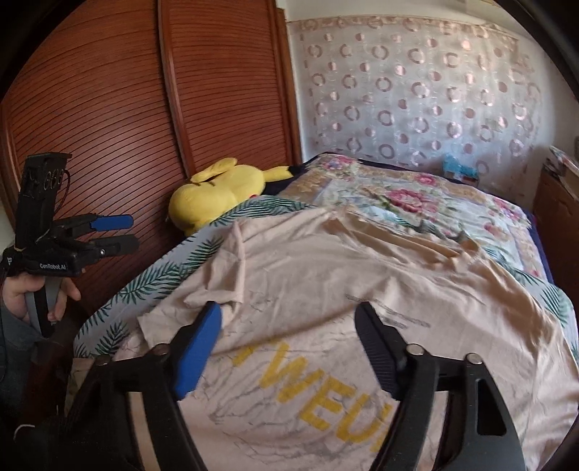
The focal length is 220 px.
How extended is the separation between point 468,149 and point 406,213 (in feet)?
4.07

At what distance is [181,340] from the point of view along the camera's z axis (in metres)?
0.08

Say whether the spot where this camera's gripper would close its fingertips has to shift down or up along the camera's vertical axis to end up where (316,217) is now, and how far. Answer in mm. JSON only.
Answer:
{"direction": "up", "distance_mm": 90}

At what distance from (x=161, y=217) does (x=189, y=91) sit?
536 millimetres

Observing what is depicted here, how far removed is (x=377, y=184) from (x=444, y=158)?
0.99 metres

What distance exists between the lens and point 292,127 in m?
1.23

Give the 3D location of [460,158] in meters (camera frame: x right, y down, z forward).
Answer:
(1.427, -0.737, 1.342)

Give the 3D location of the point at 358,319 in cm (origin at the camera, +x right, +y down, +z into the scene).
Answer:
(3.4, 3.6, 10.3)

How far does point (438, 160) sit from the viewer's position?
4.874ft

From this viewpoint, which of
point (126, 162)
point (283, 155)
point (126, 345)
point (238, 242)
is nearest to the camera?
point (126, 345)

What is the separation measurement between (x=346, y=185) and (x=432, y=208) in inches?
18.30

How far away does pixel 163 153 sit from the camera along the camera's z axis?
0.71 metres

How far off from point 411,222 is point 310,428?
2.640 feet

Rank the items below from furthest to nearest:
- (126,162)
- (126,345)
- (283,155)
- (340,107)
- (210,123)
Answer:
(340,107)
(283,155)
(210,123)
(126,162)
(126,345)

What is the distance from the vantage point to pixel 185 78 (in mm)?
630

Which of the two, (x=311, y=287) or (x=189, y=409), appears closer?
(x=189, y=409)

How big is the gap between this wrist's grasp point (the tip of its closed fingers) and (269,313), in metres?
0.14

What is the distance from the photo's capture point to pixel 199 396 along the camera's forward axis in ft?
0.59

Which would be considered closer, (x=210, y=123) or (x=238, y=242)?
(x=238, y=242)

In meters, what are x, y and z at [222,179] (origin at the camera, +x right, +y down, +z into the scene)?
(-0.256, -0.266, 0.815)

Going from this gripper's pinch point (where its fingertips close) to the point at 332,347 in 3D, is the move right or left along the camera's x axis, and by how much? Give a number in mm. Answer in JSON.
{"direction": "right", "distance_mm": 44}

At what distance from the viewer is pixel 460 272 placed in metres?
0.24

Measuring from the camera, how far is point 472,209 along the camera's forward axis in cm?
82.4

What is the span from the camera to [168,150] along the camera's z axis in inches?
28.58

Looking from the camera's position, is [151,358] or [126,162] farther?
[126,162]

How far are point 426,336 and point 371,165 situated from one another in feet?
4.39

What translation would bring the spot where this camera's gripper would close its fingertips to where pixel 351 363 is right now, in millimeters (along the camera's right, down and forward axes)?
(62, 78, 65)
